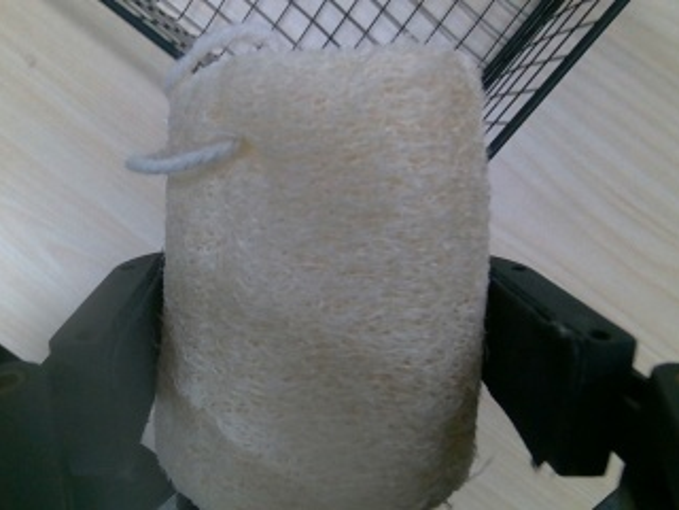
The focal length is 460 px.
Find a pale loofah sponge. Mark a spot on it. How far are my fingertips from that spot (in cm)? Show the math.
Where the fingertips would meet: pixel (311, 281), depth ≈ 11.2 cm
Pale loofah sponge: pixel (327, 275), depth ≈ 6.9 cm
Forward = object depth - fingertip depth = 6.9 - 11.2 = -4.3 cm
Right of the fingertips ≈ -0.1 cm
Down from the fingertips ≈ -0.3 cm
Distance = sqrt(forward^2 + right^2 + down^2) = sqrt((-4.3)^2 + (-0.1)^2 + (-0.3)^2) = 4.3 cm
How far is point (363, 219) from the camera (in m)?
0.07
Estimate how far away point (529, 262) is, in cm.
23.7
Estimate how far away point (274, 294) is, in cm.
7.1
